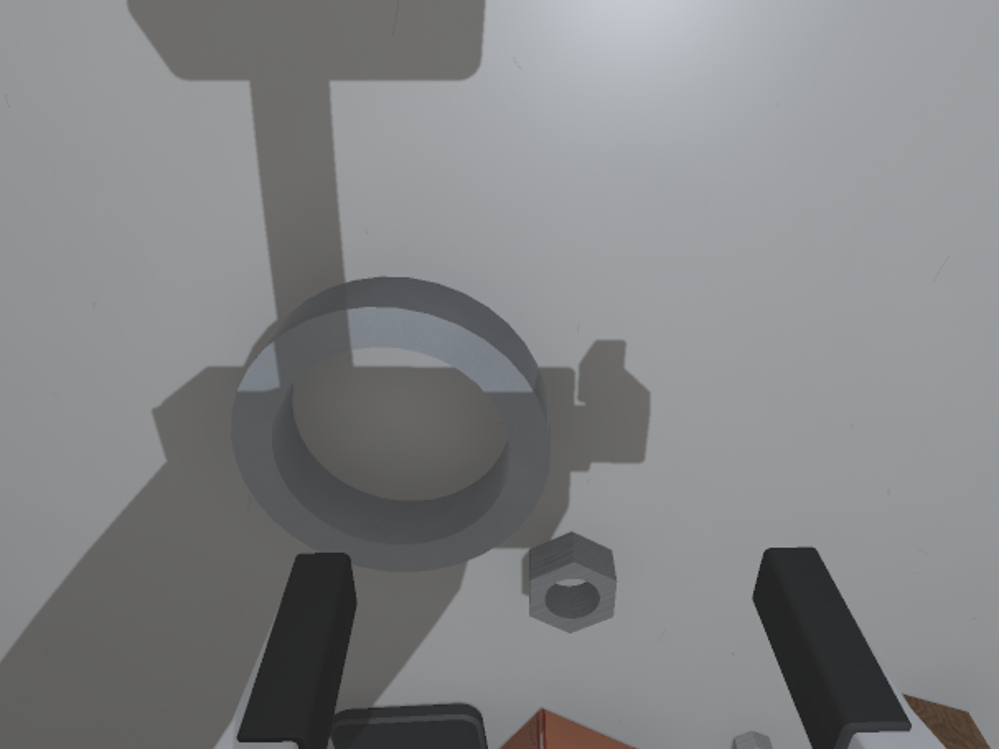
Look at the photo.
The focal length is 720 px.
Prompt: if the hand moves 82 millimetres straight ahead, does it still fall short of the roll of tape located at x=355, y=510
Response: yes

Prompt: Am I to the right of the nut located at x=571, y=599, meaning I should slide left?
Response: no

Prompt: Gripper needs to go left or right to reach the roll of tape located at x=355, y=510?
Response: left

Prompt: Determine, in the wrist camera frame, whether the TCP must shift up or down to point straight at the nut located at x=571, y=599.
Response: down

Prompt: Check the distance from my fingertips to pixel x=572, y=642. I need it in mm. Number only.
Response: 199

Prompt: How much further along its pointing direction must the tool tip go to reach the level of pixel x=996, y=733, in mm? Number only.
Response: 109

